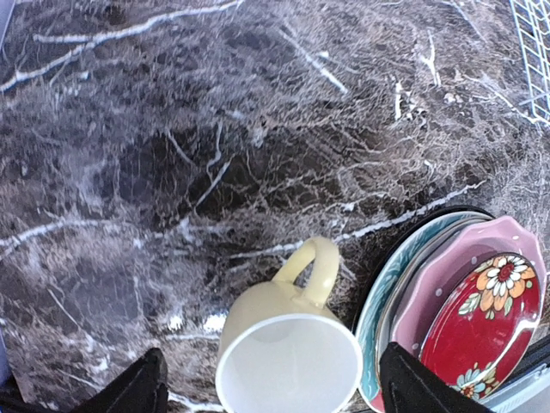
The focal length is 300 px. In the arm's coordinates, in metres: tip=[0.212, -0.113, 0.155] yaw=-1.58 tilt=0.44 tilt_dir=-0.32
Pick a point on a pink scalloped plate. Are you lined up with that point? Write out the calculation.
Pink scalloped plate: pixel (484, 240)
Where the gripper would land: (260, 316)
Gap right in the picture ≈ 0.187 m
Gap up in the picture ≈ 0.025 m
Picture right, in the arm's axes = (cos(yaw), sin(yaw)) = (cos(-1.58), sin(-1.58)) = (-0.009, -1.000)
Picture up, in the arm's axes = (-sin(yaw), cos(yaw)) = (1.000, -0.009)
Move = gap right × picture right + gap up × picture up = 0.187 × (-0.009, -1.000) + 0.025 × (1.000, -0.009) = (0.023, -0.187) m
New position = tip + move = (0.212, -0.113) + (0.023, -0.187) = (0.235, -0.300) m
Distance to move = √(0.023² + (-0.187)²) = 0.188 m
Lined up (within 0.02 m)? 0.188 ≥ 0.02, so no
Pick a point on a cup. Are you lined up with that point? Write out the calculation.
Cup: pixel (290, 359)
Where the gripper would land: (260, 316)
Gap right in the picture ≈ 0.025 m
Gap up in the picture ≈ -0.054 m
Picture right, in the arm's axes = (cos(yaw), sin(yaw)) = (cos(-1.58), sin(-1.58)) = (-0.009, -1.000)
Picture up, in the arm's axes = (-sin(yaw), cos(yaw)) = (1.000, -0.009)
Move = gap right × picture right + gap up × picture up = 0.025 × (-0.009, -1.000) + (-0.054) × (1.000, -0.009) = (-0.054, -0.025) m
New position = tip + move = (0.212, -0.113) + (-0.054, -0.025) = (0.158, -0.138) m
Distance to move = √((-0.054)² + (-0.025)²) = 0.060 m
Lined up (within 0.02 m)? 0.060 ≥ 0.02, so no
